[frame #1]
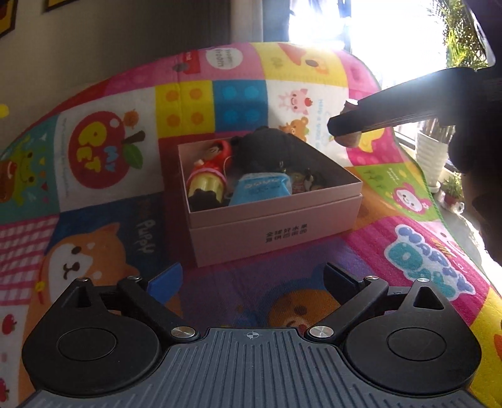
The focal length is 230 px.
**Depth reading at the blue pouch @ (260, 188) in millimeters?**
roughly 257 millimeters

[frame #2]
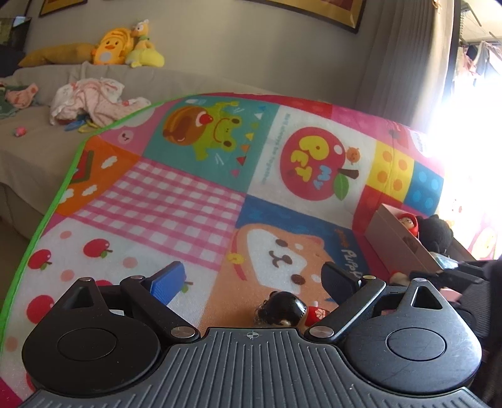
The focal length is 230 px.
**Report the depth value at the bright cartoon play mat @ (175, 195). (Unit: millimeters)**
roughly 334 millimeters

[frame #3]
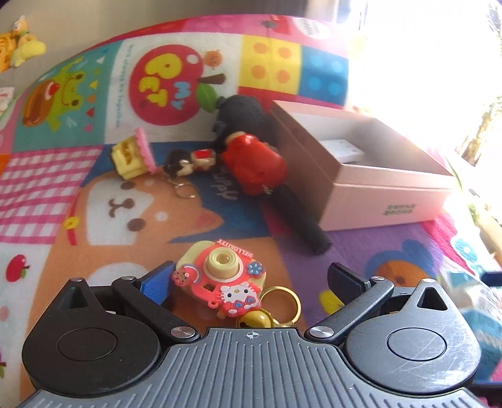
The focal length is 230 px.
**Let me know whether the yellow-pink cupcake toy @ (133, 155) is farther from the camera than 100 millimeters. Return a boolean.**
true

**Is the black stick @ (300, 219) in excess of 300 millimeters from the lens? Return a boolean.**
false

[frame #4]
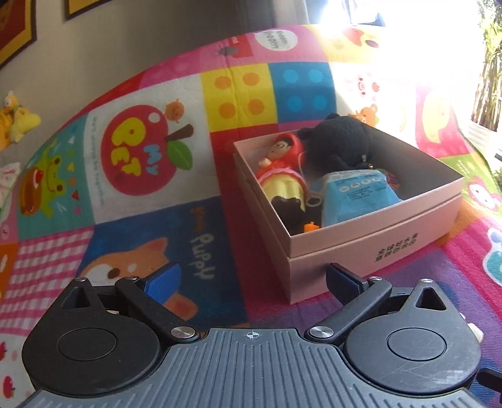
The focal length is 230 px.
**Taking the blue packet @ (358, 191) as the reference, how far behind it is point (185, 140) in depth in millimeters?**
roughly 126 millimeters

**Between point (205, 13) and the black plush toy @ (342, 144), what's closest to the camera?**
the black plush toy @ (342, 144)

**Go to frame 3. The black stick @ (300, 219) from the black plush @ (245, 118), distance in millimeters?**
roughly 153 millimeters

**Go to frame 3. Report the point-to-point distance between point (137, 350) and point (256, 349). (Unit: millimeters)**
roughly 32 millimeters

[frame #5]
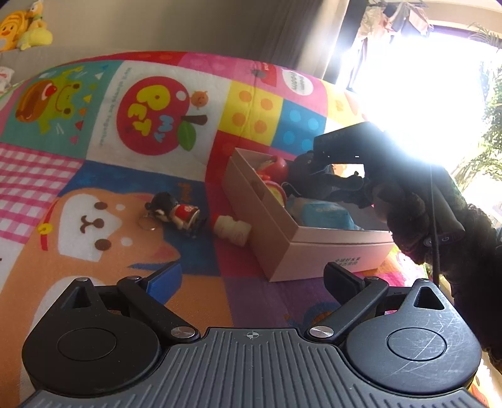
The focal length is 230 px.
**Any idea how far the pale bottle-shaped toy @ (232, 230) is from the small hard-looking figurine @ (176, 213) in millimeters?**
roughly 64 millimeters

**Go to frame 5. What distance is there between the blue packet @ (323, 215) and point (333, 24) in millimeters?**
roughly 657 millimeters

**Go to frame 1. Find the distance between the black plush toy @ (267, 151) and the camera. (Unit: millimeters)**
roughly 327 millimeters

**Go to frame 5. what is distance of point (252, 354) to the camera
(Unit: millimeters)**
roughly 53 millimeters

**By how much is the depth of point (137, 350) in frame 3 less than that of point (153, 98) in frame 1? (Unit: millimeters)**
293 millimeters

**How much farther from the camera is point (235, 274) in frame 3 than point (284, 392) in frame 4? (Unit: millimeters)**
87 millimeters

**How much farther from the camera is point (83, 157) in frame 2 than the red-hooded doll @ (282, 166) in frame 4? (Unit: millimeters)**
71 millimeters

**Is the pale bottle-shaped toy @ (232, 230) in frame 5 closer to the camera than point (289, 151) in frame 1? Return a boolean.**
true

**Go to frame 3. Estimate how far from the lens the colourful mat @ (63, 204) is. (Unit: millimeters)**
roughly 189 millimeters

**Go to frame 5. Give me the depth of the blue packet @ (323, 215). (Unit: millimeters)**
roughly 273 millimeters

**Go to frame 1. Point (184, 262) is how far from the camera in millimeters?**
roughly 244 millimeters

